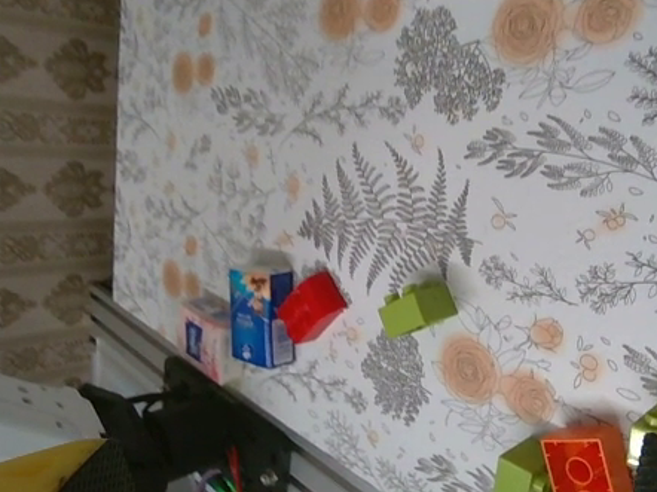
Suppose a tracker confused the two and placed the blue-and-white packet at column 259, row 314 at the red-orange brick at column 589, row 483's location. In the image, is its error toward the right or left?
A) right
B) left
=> A) right
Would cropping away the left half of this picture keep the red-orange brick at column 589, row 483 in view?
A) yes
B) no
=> A) yes
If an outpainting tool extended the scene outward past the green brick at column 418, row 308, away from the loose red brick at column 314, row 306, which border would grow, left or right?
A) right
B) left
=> A) right
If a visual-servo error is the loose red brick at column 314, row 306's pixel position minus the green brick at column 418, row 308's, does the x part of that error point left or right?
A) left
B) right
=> A) left
